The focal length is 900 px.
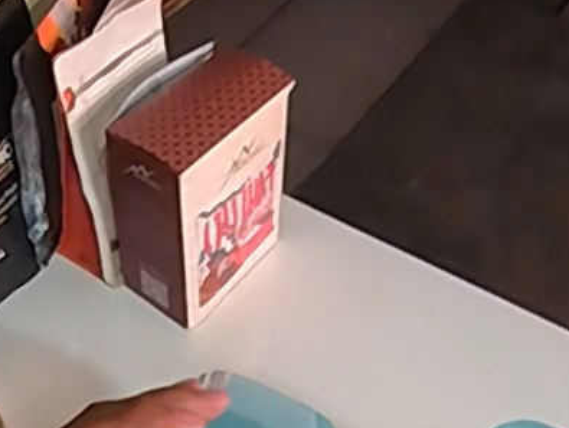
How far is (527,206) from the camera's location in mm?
1823

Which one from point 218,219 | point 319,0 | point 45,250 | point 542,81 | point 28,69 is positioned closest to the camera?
point 28,69

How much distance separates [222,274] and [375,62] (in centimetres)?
171.5

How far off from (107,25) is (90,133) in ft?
0.221

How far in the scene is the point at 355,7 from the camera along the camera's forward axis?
2.267m

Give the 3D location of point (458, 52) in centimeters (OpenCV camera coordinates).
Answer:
(39.1, -36.4, 208.4)

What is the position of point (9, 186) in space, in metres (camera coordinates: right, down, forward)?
(-0.178, -0.018, 0.566)

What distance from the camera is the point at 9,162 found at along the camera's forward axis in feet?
1.834

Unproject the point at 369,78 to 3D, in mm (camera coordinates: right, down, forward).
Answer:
(203, -328, 2218)

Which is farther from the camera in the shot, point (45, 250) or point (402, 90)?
point (402, 90)

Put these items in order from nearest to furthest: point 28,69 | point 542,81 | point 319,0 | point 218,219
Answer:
point 28,69
point 218,219
point 542,81
point 319,0

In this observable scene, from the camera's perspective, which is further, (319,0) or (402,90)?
(319,0)

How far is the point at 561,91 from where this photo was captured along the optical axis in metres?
2.007

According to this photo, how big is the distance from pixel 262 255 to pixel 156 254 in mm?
79

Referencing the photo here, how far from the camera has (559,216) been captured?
1815mm

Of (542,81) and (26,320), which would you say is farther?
(542,81)

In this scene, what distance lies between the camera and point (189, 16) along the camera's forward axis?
2.089m

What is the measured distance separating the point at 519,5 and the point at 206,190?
5.995ft

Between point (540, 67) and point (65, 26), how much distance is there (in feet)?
5.486

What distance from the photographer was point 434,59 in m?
2.083

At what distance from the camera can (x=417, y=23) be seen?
230.6 cm

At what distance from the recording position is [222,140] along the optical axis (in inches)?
20.57

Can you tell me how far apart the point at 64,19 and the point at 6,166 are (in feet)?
0.327
